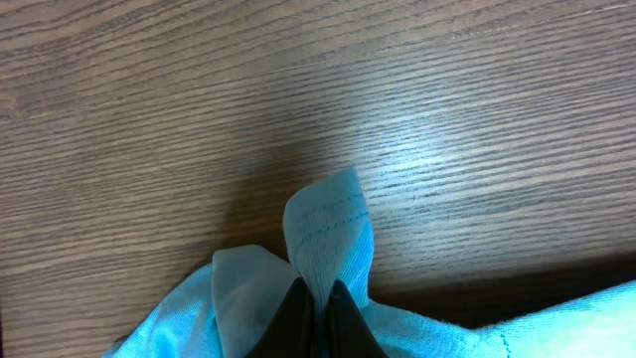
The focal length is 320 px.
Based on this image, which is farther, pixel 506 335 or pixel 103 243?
pixel 103 243

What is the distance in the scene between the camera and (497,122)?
160 mm

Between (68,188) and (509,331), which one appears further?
(68,188)

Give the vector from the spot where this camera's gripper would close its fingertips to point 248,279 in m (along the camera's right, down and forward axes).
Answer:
(-0.032, 0.014, 0.058)

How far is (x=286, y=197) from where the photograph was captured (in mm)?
168

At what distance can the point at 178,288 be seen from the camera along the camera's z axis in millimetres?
168

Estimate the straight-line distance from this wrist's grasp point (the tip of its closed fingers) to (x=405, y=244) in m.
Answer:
0.083

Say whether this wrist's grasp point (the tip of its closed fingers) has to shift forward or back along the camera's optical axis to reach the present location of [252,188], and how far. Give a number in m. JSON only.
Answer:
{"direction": "forward", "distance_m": 0.074}

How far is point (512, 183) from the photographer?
161 mm

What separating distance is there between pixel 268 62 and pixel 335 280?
121mm

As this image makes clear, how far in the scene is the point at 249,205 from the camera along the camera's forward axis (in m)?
0.170

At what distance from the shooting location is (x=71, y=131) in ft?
0.575

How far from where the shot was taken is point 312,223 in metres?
0.107

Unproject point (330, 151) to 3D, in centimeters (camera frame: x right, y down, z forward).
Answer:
(0.6, -1.4, 16.6)

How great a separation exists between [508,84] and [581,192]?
0.213ft

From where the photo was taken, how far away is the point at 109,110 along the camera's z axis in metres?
0.173

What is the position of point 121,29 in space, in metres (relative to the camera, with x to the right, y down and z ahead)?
(-0.106, -0.081, 0.172)

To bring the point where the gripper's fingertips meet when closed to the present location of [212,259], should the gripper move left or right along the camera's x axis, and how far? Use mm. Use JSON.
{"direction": "left", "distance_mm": 55}

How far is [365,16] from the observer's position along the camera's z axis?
16.3cm

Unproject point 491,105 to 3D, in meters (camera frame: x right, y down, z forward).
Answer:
(0.086, -0.037, 0.160)

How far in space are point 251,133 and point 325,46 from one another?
59mm

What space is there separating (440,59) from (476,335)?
13.6cm

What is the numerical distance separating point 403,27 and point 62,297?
235 millimetres

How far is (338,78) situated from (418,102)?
43 millimetres
